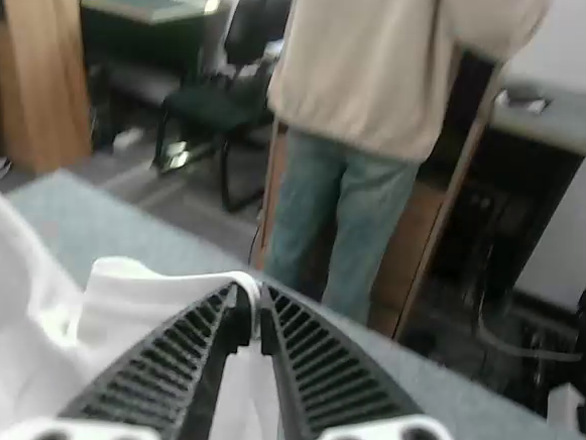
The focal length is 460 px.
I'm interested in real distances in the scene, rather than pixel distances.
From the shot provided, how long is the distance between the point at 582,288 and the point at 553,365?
0.41 m

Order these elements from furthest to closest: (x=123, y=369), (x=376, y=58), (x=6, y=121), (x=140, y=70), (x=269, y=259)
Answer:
(x=140, y=70)
(x=6, y=121)
(x=269, y=259)
(x=376, y=58)
(x=123, y=369)

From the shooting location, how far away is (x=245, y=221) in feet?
6.60

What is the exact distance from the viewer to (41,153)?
2.11 m

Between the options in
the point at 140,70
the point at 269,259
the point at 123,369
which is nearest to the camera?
the point at 123,369

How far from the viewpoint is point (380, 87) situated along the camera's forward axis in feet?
2.98

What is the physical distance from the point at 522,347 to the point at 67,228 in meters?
1.57

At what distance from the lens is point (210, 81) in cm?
216.2

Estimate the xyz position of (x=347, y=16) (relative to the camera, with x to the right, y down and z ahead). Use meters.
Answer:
(0.104, -0.390, 0.882)

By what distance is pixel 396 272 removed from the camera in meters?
1.51

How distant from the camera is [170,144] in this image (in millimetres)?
2416

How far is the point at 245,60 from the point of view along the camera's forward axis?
7.040 feet

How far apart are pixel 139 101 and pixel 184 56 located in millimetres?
433

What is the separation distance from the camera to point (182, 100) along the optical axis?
198.1cm

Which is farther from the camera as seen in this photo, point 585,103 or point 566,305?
point 566,305

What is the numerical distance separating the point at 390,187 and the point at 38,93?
1698 millimetres

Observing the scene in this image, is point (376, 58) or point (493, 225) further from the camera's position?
point (493, 225)

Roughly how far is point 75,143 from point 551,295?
224.4 cm

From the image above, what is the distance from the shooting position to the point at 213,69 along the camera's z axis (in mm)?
2397

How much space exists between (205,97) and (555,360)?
1687mm

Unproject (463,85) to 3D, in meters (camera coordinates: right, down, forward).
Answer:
(0.433, -0.343, 1.182)

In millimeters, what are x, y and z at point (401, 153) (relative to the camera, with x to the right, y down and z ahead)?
(232, -141, 982)

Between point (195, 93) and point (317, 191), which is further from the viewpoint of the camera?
point (195, 93)
